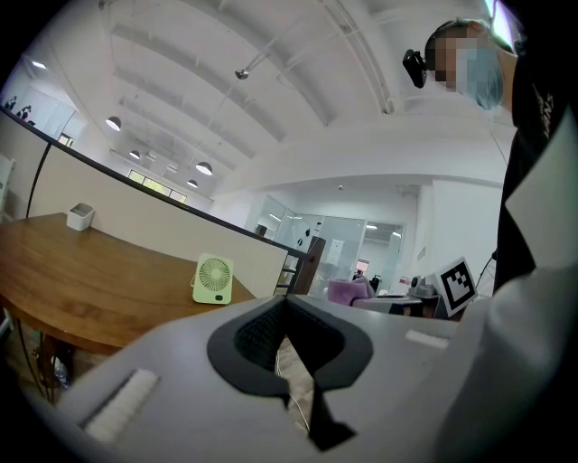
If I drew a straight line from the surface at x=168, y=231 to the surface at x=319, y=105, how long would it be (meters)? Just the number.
3.26

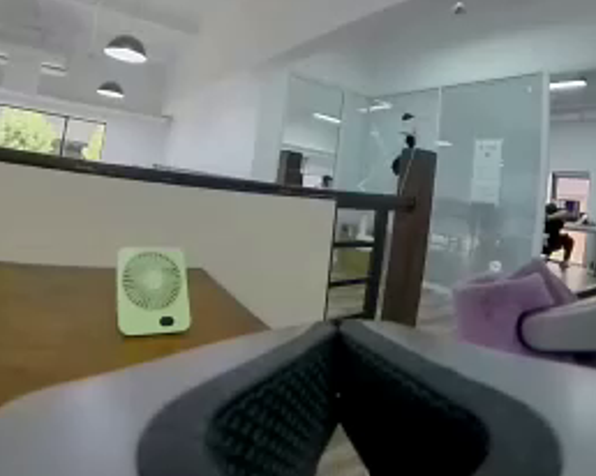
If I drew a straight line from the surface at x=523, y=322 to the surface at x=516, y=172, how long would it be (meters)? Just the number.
3.60

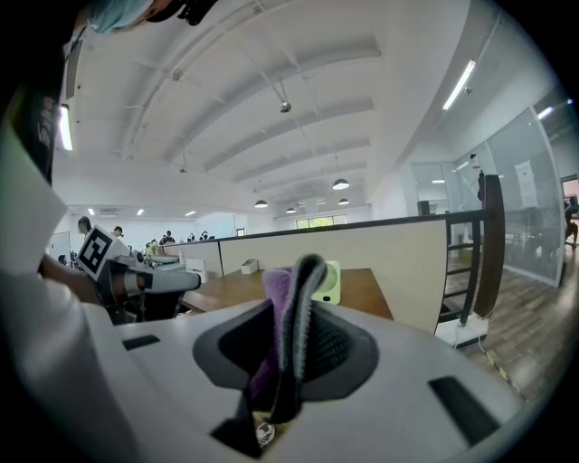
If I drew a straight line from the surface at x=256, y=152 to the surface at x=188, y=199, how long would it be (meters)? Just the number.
3.13

